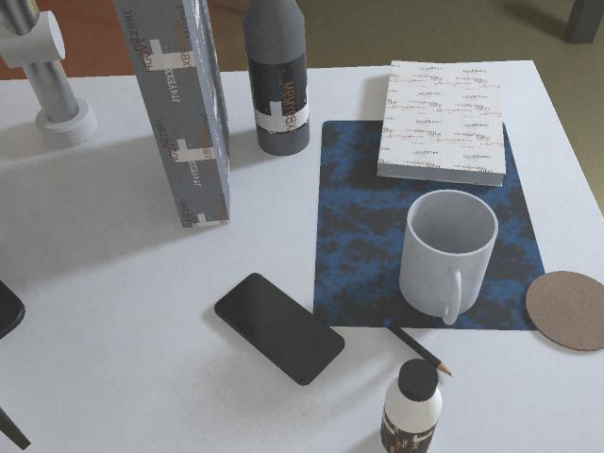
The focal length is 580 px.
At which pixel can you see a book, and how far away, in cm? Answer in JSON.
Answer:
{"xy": [443, 124], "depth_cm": 81.4}

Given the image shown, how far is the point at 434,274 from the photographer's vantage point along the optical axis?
0.585 m

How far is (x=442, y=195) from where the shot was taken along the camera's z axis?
617 millimetres

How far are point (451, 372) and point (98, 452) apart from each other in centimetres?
35.7

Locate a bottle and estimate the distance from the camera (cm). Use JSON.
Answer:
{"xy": [411, 409], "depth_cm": 45.7}

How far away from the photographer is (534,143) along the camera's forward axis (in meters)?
0.815

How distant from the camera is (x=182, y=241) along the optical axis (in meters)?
0.728

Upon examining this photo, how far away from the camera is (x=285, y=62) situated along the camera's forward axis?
2.332 ft

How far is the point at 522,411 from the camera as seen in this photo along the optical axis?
564 millimetres

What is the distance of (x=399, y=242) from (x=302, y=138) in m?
0.213

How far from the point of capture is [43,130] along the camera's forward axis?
2.745 ft

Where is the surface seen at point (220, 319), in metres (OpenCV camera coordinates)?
(-0.091, 0.104, 0.650)

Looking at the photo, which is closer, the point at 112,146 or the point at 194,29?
the point at 194,29

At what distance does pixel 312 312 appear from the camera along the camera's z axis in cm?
65.0

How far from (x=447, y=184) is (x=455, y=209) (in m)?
0.148

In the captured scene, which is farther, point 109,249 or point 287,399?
point 109,249

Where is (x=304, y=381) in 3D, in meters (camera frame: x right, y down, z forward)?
(0.002, 0.157, 0.587)

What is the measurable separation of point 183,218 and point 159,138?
130 mm

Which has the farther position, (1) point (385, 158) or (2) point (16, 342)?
(1) point (385, 158)

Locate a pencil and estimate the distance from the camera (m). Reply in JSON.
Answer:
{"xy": [415, 345], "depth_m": 0.605}

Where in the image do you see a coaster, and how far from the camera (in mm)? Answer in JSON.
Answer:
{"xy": [567, 310], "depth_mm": 631}
